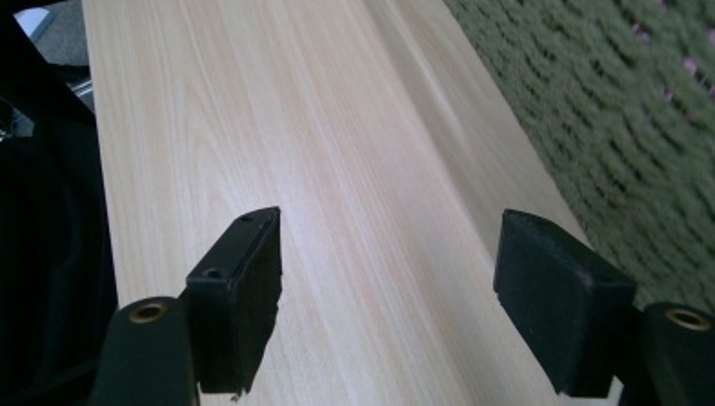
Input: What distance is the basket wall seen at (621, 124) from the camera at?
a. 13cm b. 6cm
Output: a. 13cm
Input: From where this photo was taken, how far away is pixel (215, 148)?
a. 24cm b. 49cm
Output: a. 24cm
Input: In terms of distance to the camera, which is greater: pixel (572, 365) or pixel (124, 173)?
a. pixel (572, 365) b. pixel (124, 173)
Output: b. pixel (124, 173)
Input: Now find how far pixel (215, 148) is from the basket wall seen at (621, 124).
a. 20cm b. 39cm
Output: a. 20cm
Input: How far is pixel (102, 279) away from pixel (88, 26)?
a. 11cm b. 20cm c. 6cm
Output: b. 20cm
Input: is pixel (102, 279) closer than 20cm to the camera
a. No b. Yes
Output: a. No
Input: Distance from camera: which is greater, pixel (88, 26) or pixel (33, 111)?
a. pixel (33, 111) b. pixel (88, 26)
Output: a. pixel (33, 111)
